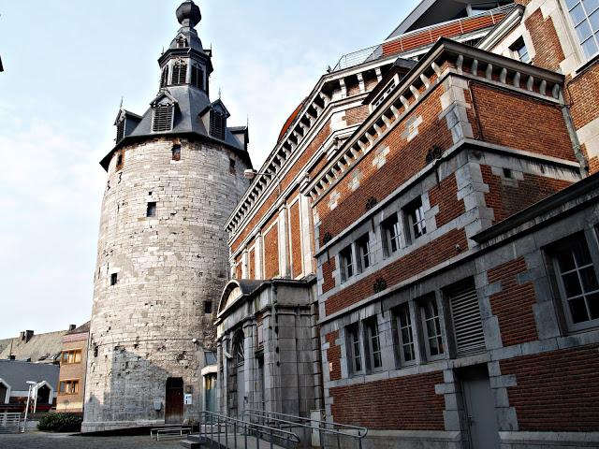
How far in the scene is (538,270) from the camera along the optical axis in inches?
283

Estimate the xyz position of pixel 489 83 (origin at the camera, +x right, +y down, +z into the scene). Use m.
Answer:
(3.86, -2.85, 10.02)

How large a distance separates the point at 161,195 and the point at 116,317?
8256mm

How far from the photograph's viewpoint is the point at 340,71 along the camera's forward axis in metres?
16.7

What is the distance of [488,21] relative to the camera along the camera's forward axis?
17297mm

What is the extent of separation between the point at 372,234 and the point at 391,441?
4.51 meters

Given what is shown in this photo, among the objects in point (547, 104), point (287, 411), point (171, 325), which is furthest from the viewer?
point (171, 325)

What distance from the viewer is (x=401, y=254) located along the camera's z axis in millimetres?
10453

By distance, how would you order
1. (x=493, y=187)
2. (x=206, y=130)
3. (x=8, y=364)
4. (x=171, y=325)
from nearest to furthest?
1. (x=493, y=187)
2. (x=171, y=325)
3. (x=206, y=130)
4. (x=8, y=364)

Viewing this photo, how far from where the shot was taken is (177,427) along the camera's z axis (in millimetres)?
26797

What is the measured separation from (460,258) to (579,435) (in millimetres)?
3225

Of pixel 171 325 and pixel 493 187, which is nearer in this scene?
pixel 493 187

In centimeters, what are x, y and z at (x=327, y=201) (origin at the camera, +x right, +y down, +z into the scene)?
(80, -66, 1433)

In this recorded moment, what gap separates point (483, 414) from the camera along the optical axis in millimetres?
8188

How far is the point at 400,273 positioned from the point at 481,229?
8.47 feet

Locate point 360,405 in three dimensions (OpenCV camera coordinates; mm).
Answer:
(1410, 4166, 11383)

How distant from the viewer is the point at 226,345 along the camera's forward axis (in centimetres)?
2045

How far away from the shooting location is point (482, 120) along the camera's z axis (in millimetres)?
9492

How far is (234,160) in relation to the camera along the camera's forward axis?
3634cm

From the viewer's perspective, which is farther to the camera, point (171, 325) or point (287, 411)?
point (171, 325)

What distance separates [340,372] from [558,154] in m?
7.15

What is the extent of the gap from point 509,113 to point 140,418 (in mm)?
26235
